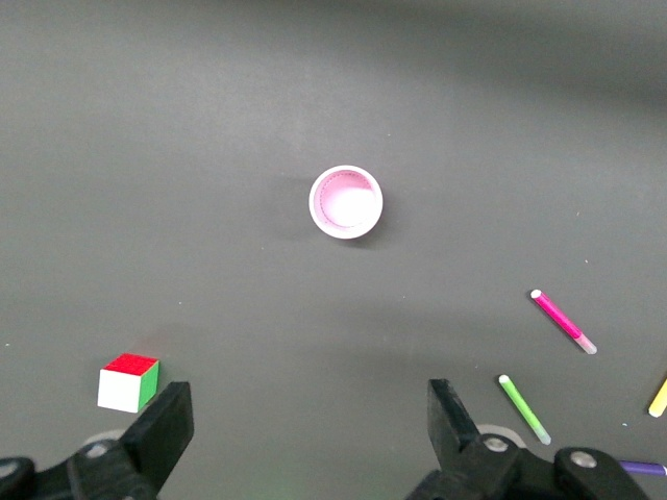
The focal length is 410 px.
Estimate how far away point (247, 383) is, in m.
0.64
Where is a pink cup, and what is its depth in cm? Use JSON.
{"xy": [347, 203], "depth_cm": 57.6}
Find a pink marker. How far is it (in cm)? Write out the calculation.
Pixel: (563, 322)
Endpoints: (532, 290), (594, 352)
Span in the image = √((594 − 532)² + (352 − 290)²) = 88 px
Physical span ≈ 13.8 cm
Depth = focal length × physical span ÷ span in the image = 410 × 13.8 ÷ 88 = 64.3 cm
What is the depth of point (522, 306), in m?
0.60
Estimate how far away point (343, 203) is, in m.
0.58
